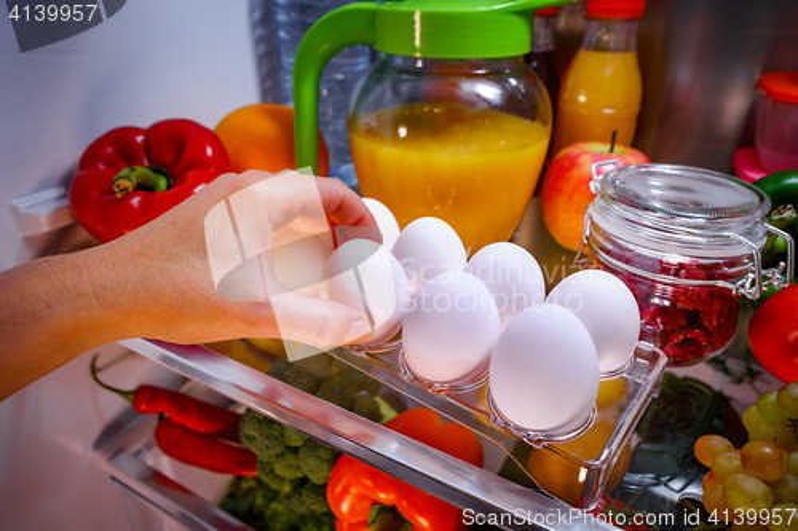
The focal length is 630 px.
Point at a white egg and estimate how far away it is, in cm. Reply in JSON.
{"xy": [545, 370], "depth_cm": 24.4}
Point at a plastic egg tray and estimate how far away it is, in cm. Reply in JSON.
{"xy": [509, 436], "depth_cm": 26.2}
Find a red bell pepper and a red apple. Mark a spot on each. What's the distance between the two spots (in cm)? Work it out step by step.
Red bell pepper: at (142, 174), depth: about 39.7 cm
Red apple: at (576, 187), depth: about 41.3 cm
Gap across the image: about 28.0 cm
Depth gap = 41.3 - 39.7 = 1.6 cm
Distance = sqrt(gap across the image^2 + depth gap^2) = sqrt(28.0^2 + 1.6^2) = 28.0 cm
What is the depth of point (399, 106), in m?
0.374
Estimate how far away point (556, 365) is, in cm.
24.3
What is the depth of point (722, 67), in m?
0.445
